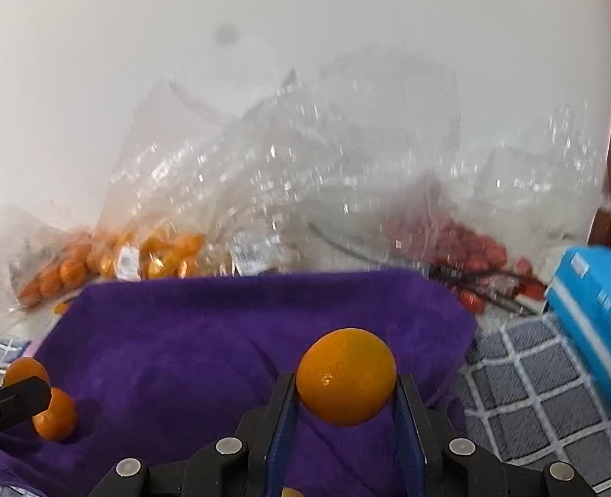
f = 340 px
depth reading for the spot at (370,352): 0.10 m
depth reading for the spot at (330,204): 0.27 m
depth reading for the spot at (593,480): 0.10 m
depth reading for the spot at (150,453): 0.17 m
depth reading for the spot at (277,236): 0.30 m
